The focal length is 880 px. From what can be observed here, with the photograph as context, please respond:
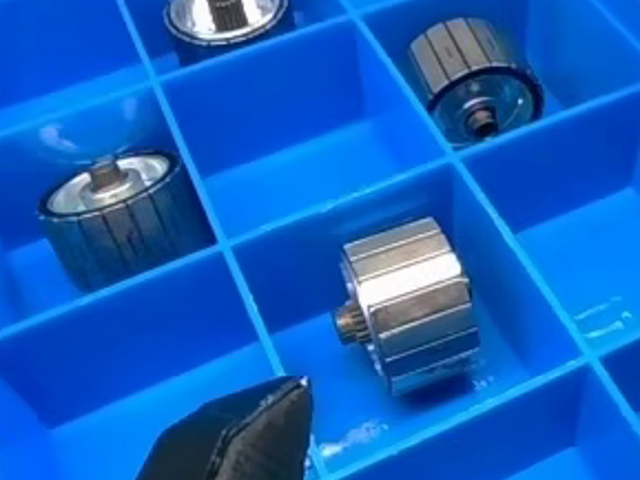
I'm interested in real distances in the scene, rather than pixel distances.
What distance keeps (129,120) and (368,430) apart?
9.7 cm

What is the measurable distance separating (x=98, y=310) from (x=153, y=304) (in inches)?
0.43

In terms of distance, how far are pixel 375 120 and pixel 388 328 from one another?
87mm

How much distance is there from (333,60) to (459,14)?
36 millimetres

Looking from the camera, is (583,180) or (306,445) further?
(583,180)

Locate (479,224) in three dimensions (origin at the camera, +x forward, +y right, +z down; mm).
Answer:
(184, 34, -3)

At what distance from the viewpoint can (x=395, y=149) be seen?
0.23 metres

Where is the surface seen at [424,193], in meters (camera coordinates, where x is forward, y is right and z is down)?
(0.192, 0.023, -0.010)

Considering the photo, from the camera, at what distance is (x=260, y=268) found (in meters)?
0.19

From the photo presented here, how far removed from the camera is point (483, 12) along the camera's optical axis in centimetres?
23.7

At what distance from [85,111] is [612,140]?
0.13 m

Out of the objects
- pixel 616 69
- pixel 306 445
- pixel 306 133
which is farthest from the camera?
pixel 306 133

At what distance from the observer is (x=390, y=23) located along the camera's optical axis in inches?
9.01

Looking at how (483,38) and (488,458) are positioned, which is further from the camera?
(483,38)

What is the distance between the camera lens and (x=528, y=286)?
0.556ft

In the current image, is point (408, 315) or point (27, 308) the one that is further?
point (27, 308)

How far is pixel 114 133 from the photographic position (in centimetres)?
22.5

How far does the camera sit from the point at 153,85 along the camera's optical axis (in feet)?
0.73

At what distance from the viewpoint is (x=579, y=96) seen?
229 millimetres

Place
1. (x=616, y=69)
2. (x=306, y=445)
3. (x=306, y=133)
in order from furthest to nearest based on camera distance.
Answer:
(x=306, y=133) → (x=616, y=69) → (x=306, y=445)

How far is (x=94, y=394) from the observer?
199 mm

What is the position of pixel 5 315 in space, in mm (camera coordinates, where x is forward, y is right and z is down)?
(206, -69, 17)

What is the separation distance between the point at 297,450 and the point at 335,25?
14.7cm
